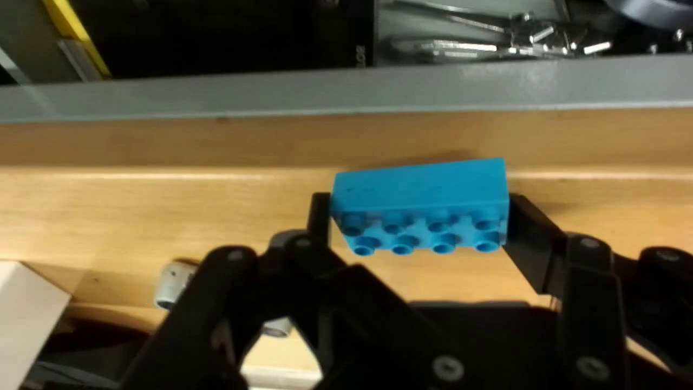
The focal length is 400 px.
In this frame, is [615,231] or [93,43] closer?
[615,231]

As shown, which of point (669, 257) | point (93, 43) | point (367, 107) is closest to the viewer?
point (669, 257)

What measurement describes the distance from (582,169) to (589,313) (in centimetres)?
9.0

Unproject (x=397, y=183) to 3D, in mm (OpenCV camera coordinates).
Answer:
(19, -5, 154)

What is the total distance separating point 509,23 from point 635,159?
14.2cm

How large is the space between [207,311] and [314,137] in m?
0.11

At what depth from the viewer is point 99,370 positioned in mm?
329

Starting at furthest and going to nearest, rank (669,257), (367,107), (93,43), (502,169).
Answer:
1. (93,43)
2. (367,107)
3. (502,169)
4. (669,257)

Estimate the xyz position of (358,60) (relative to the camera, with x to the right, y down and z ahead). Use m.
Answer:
(0.008, -0.099, 0.289)

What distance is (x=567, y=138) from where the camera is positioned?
0.17 metres

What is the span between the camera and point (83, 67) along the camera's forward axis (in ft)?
1.02

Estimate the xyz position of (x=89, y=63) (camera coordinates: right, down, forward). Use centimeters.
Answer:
(-20.0, -10.3, 30.7)

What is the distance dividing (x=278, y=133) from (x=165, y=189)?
61 millimetres

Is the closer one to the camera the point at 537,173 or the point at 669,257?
the point at 669,257

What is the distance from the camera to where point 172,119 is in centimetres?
21.1

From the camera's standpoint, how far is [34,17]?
0.916 feet

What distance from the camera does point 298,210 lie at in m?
0.19

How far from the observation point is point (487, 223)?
0.15 meters

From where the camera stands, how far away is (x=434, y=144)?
0.17m

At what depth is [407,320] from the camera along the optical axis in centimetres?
7.8

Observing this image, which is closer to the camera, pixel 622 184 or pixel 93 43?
pixel 622 184

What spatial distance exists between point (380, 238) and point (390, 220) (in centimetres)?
1.4

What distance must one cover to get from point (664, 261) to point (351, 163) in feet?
0.36
